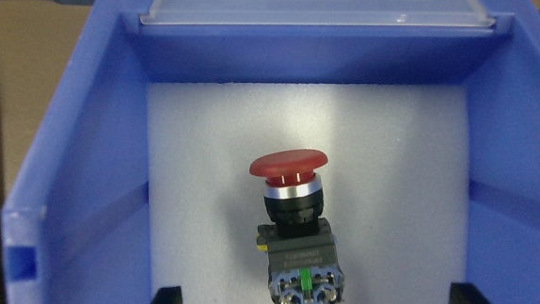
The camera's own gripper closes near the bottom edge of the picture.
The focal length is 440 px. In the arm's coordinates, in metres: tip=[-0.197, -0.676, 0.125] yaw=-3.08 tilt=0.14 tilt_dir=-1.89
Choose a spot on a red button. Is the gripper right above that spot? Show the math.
Red button: at (289, 168)
Spot straight below the gripper: (301, 261)
Error right in the picture ≈ -0.005 m
Error up in the picture ≈ 0.044 m
Picture right, in the arm's axes = (cos(yaw), sin(yaw)) = (cos(-3.08), sin(-3.08)) = (-0.998, -0.062)
Picture up, in the arm's axes = (-sin(yaw), cos(yaw)) = (0.062, -0.998)
Move = error right × picture right + error up × picture up = -0.005 × (-0.998, -0.062) + 0.044 × (0.062, -0.998) = (0.008, -0.044) m
New position = tip + move = (-0.197, -0.676) + (0.008, -0.044) = (-0.189, -0.720) m
Distance to move = √(0.008² + (-0.044)²) = 0.045 m
Lined up (within 0.02 m)? 0.045 ≥ 0.02, so no
